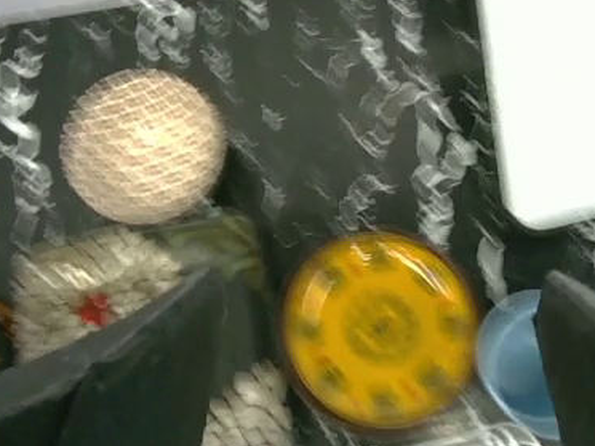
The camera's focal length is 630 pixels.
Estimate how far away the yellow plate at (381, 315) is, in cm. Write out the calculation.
True size: about 14.5 cm
Edges: (381, 234), (381, 429)
Size in pixels = 429 - 234 = 195 px
Depth = focal length * true size / size in pixels = 630 * 14.5 / 195 = 46.8 cm
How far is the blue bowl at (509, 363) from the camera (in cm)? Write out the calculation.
True size: about 7.5 cm
Edges: (504, 300), (521, 423)
Size in pixels = sqrt((521 - 504)^2 + (423 - 300)^2) = 124 px
Depth = focal length * true size / size in pixels = 630 * 7.5 / 124 = 38.1 cm
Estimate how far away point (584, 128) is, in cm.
44.1
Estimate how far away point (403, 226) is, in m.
0.502
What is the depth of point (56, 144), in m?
0.527
